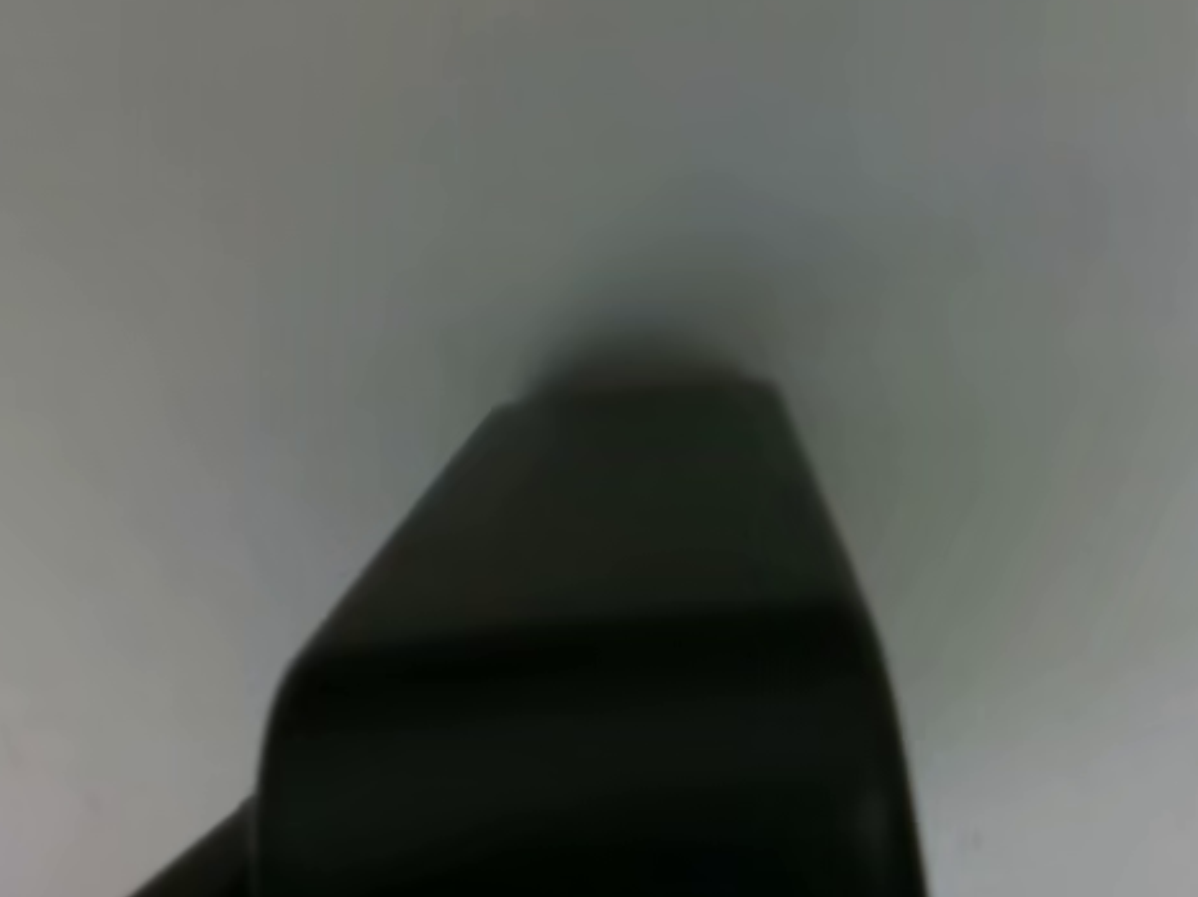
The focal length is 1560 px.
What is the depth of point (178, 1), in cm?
15.7
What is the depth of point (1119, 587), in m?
0.174
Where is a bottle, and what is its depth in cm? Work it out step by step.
Pixel: (597, 713)
Edges: (263, 771), (887, 688)
Size in the image = √((887 − 263)² + (771 − 688)²) = 629 px
Physical size ≈ 3.4 cm
Distance from the camera = focal length × physical size / size in the image = 1560 × 3.4 / 629 = 8.4 cm
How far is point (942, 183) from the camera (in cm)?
16.3
